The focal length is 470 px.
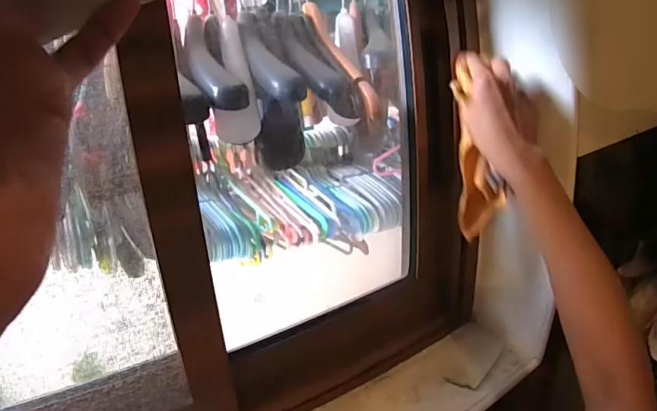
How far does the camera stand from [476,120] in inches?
16.40

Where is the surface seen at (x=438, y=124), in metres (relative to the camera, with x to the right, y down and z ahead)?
(0.128, -0.093, 0.519)

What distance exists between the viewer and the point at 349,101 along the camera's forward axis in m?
0.51

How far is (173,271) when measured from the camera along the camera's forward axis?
1.156ft

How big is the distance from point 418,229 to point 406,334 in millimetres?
131

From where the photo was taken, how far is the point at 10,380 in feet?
0.95

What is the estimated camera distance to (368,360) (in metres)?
0.53

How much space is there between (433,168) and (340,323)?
205mm

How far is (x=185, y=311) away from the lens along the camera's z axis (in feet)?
1.20

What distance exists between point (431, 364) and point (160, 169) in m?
0.40

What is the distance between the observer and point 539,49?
440 mm

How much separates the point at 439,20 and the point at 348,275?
2.109 feet

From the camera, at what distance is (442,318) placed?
1.929ft

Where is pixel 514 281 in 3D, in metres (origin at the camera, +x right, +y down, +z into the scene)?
(0.239, 0.090, 0.553)

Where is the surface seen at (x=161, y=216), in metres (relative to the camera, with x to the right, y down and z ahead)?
(-0.125, 0.008, 0.336)

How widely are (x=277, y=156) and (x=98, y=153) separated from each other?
7.36 inches

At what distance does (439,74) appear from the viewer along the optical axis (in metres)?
0.50
